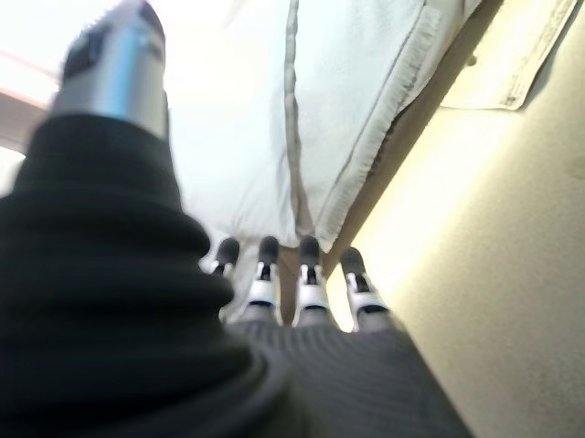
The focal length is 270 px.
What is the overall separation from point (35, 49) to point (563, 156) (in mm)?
3054

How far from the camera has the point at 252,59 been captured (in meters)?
0.74

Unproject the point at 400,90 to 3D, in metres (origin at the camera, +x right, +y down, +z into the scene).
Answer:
(0.272, -0.273, 0.560)

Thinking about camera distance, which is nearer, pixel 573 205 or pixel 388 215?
pixel 573 205

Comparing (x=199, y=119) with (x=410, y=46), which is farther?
(x=199, y=119)

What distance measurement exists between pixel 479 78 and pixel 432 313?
59.9 centimetres

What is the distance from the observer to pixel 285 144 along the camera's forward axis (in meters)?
0.62

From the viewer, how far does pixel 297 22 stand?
2.167 ft

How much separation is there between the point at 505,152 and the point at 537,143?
0.190 ft

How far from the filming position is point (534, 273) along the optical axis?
1.747 ft

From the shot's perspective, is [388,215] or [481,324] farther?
[388,215]

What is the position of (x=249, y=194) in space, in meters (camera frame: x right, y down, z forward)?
(-0.049, -0.071, 0.695)

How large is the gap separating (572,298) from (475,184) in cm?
29.5

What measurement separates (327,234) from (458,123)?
471mm

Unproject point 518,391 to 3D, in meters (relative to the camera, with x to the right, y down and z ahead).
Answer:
(0.476, 0.322, 0.505)

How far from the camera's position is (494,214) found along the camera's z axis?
61.0 centimetres

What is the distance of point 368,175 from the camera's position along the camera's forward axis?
0.63 m

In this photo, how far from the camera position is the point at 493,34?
2.128 feet

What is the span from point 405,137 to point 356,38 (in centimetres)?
23.7

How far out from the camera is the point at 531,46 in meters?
0.58

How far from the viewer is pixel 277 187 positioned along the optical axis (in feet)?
2.09
